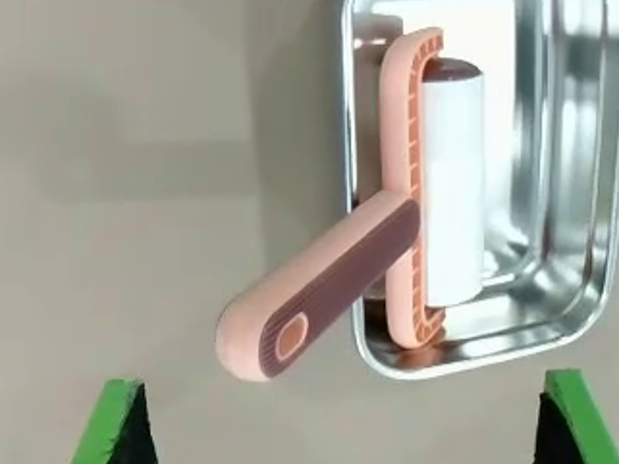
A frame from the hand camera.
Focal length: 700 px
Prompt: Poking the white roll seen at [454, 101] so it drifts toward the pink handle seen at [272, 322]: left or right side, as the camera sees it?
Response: right

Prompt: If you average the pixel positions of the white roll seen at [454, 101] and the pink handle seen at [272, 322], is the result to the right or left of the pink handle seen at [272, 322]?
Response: right

